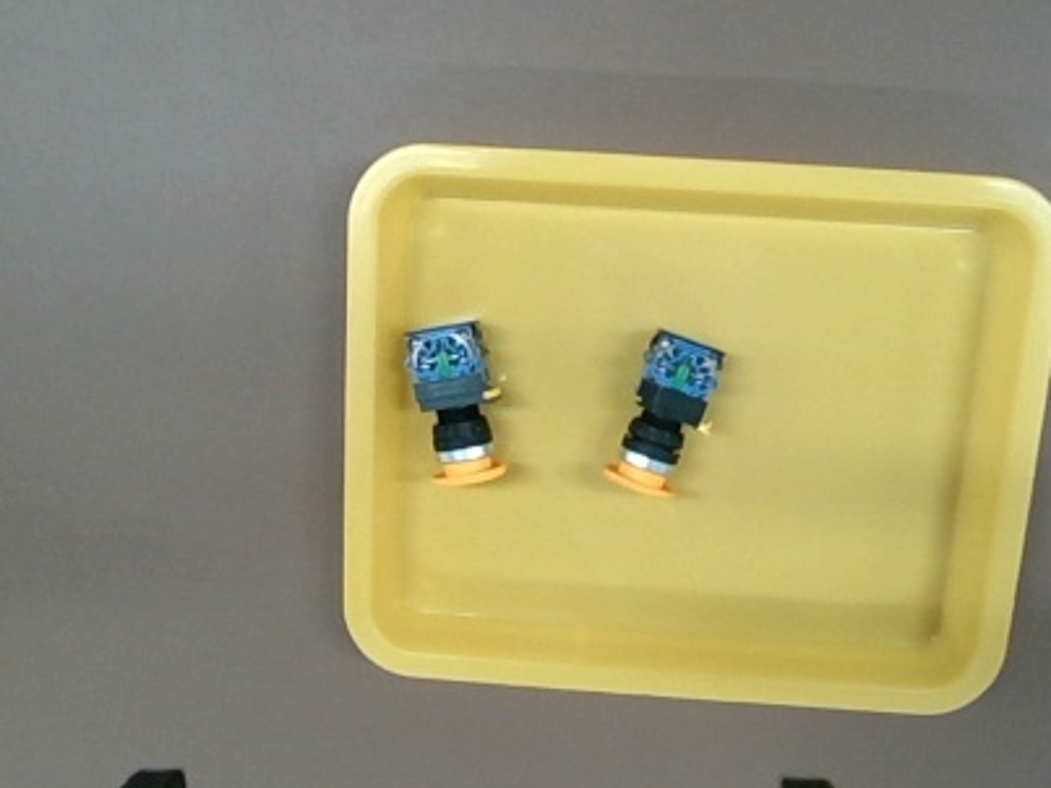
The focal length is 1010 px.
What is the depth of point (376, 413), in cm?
49.8
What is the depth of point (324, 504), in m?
0.534
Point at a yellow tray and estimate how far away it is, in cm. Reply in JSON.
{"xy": [830, 554], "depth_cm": 52.4}
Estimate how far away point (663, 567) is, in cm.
53.1
